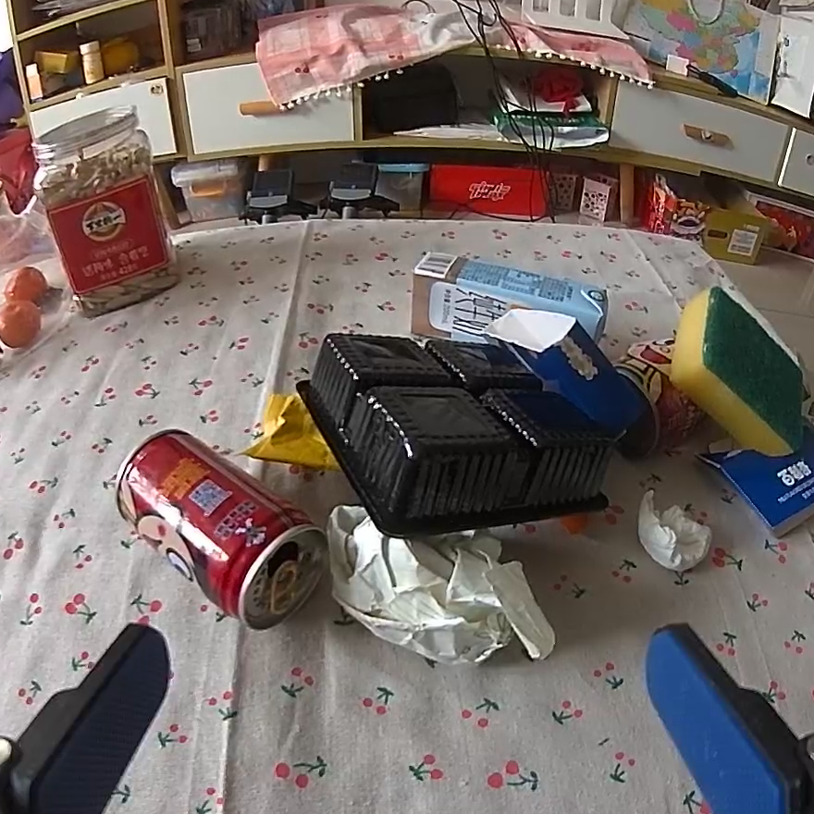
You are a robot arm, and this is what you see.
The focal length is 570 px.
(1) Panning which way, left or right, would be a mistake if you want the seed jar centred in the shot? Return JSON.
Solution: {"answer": "right"}
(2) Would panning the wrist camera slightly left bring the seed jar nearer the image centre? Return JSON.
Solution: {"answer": "yes"}
